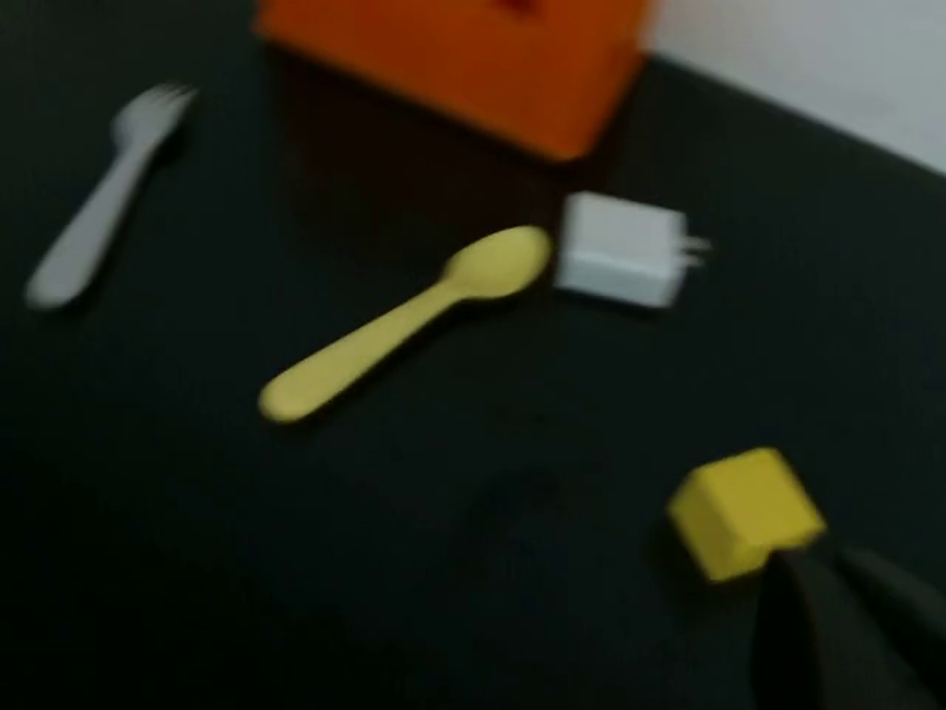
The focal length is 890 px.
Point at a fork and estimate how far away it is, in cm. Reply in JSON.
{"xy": [150, 119], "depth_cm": 47.0}
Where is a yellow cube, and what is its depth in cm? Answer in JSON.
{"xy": [741, 509], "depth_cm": 35.7}
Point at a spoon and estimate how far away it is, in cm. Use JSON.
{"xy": [504, 262], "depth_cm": 44.2}
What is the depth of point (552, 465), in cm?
39.4
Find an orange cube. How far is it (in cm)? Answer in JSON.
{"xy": [537, 73], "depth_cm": 46.8}
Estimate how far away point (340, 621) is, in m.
0.338
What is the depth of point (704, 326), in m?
0.457
